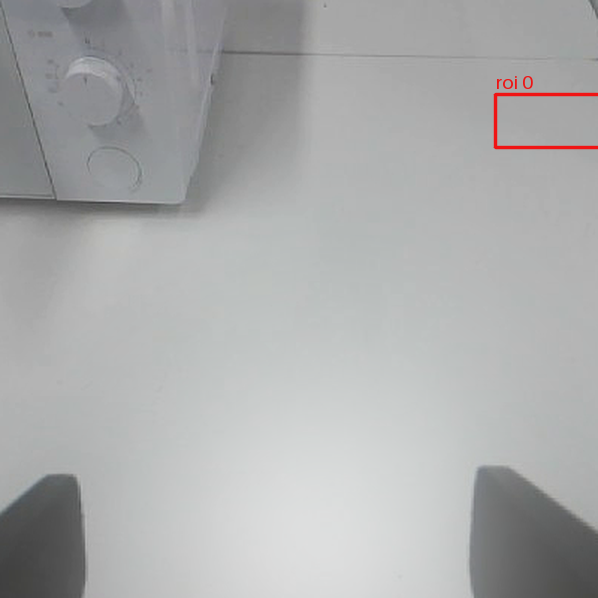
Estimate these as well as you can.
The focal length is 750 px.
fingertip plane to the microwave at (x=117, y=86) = 36.7 centimeters
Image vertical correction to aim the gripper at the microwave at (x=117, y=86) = up
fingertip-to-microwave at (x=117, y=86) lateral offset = 8.4 centimeters to the left
